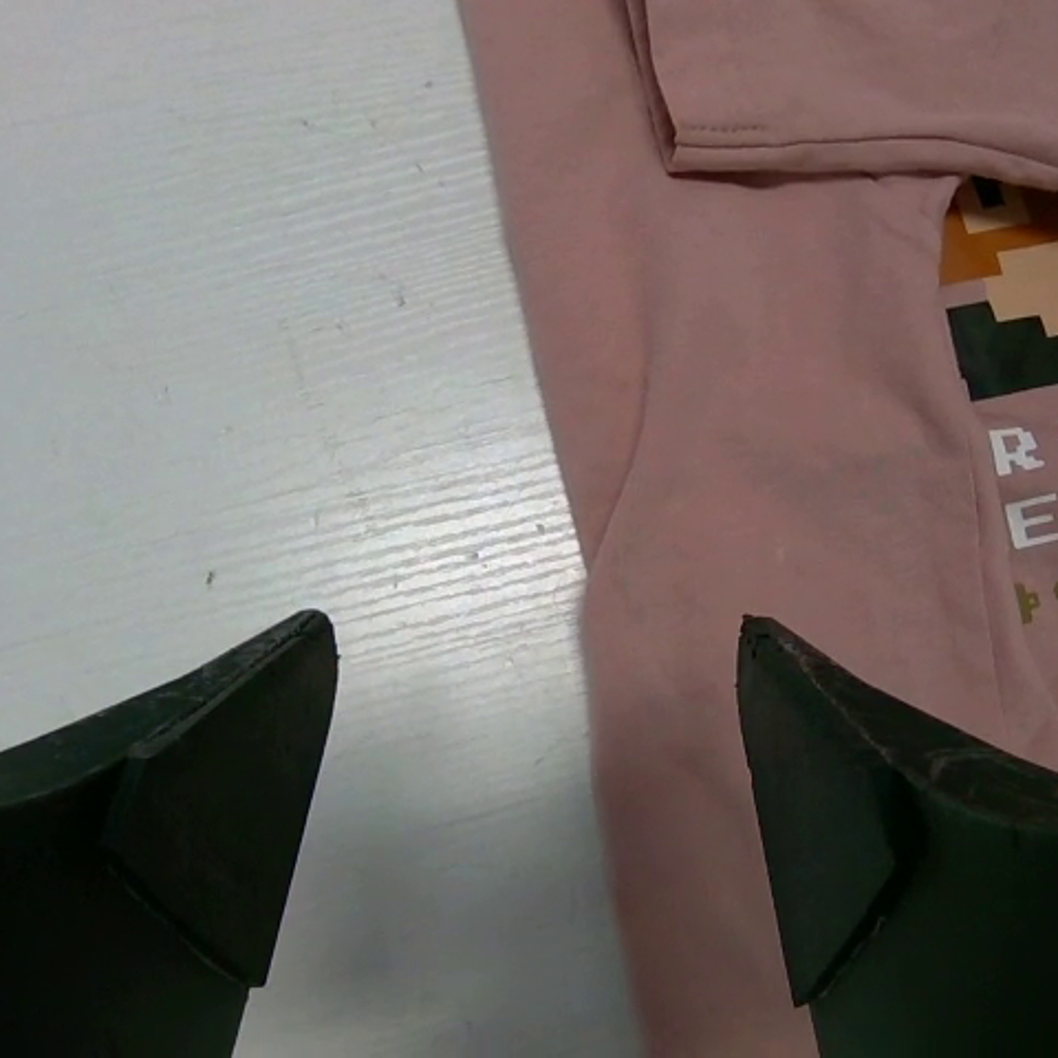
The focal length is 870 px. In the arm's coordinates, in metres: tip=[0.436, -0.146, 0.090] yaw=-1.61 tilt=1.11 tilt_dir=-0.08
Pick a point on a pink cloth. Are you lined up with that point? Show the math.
Pink cloth: at (728, 175)
Going straight down, the gripper lands at: (518, 666)
Gap right in the picture: about 0.056 m
Gap up in the picture: about 0.135 m
Picture right, in the arm's axes = (cos(yaw), sin(yaw)) = (cos(-1.61), sin(-1.61)) = (-0.039, -0.999)
Picture up, in the arm's axes = (-sin(yaw), cos(yaw)) = (0.999, -0.039)
Move = gap right * picture right + gap up * picture up = 0.056 * (-0.039, -0.999) + 0.135 * (0.999, -0.039) = (0.133, -0.061) m
New position = tip + move = (0.436, -0.146) + (0.133, -0.061) = (0.569, -0.207) m
Length of the move = sqrt(0.133^2 + (-0.061)^2) = 0.146 m
Lined up (within 0.02 m)? 0.146 >= 0.02, so no
